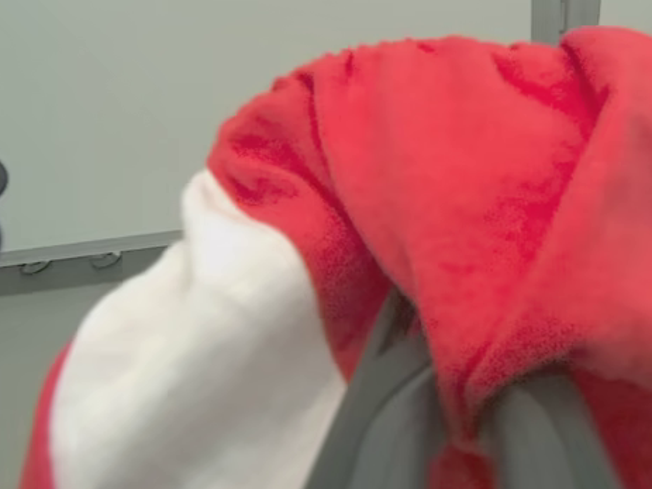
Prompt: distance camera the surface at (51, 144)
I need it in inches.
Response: Its depth is about 33.1 in.

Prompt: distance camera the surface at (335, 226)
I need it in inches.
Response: Its depth is about 4.0 in.

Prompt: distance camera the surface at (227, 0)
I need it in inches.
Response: Its depth is about 29.0 in.

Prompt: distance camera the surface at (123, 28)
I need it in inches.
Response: Its depth is about 29.9 in.

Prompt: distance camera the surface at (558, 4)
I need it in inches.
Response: Its depth is about 28.8 in.

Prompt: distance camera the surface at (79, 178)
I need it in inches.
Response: Its depth is about 34.2 in.

